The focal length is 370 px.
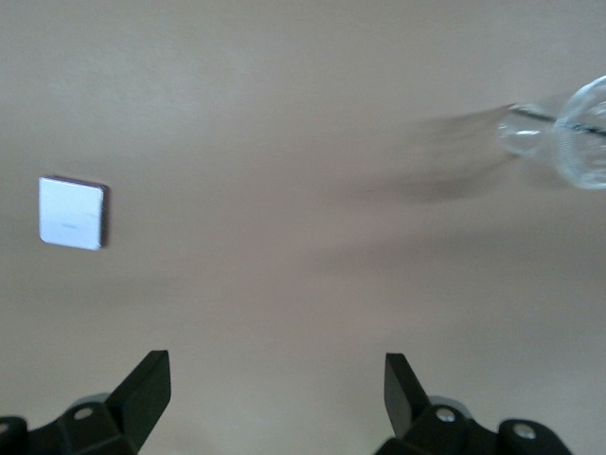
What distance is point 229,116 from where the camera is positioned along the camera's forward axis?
442 millimetres

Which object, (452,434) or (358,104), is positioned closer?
(452,434)

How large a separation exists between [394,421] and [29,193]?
0.531 metres

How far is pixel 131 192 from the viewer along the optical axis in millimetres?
471

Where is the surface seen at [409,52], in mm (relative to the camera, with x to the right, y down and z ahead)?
(120, -204, 421)

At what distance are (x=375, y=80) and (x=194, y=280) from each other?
1.144ft

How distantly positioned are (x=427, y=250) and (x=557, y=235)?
174 mm

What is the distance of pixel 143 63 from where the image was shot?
425 millimetres

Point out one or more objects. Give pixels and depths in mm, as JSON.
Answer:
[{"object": "phone", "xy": [72, 213], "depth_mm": 463}]

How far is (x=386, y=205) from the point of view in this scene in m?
0.474

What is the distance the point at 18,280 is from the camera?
0.507 m

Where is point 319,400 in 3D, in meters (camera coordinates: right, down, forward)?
(0.022, 0.266, 0.565)

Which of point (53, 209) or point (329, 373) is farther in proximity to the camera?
point (329, 373)

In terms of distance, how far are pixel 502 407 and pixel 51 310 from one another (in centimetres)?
69.3

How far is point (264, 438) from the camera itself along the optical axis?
58.8cm

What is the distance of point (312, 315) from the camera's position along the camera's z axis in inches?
20.52

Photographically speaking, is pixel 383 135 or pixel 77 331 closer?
pixel 383 135

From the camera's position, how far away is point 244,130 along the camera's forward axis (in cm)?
44.7
